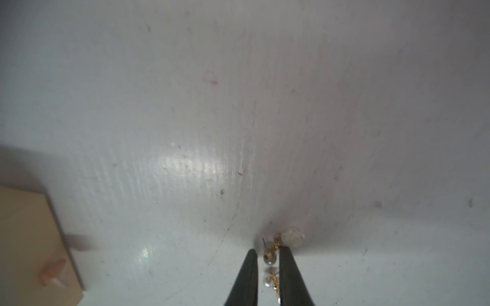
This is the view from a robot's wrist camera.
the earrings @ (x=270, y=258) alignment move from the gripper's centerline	Right by 0.6 cm and down by 0.1 cm
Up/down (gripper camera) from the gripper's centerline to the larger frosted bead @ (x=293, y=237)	Up
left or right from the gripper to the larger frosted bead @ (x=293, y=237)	Right
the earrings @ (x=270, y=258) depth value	9.4 cm
